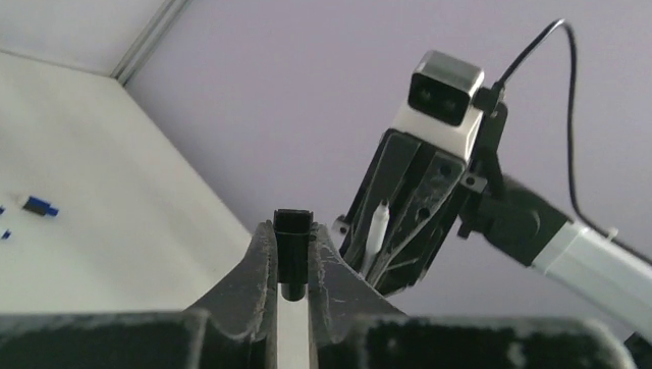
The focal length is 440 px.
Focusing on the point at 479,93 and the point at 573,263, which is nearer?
the point at 479,93

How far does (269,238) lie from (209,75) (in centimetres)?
79.4

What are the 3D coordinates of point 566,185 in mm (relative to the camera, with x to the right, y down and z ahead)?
(379, 1, 710)

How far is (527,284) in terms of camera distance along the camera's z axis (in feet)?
2.417

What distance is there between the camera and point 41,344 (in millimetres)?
32

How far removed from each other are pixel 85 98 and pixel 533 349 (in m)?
0.806

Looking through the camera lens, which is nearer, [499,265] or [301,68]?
[499,265]

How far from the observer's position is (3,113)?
52.9cm

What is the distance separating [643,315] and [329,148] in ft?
1.707

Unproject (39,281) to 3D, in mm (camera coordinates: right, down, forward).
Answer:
(-273, 92, 398)

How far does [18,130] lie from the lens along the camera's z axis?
1.731 feet

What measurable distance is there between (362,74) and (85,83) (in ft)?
1.607

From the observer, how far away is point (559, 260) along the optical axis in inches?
15.46

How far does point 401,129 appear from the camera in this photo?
0.315m

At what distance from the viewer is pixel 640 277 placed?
39.7cm

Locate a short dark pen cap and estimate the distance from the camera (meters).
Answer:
[292, 240], 0.130 meters

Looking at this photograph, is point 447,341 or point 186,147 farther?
point 186,147

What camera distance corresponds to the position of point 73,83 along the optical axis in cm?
71.5
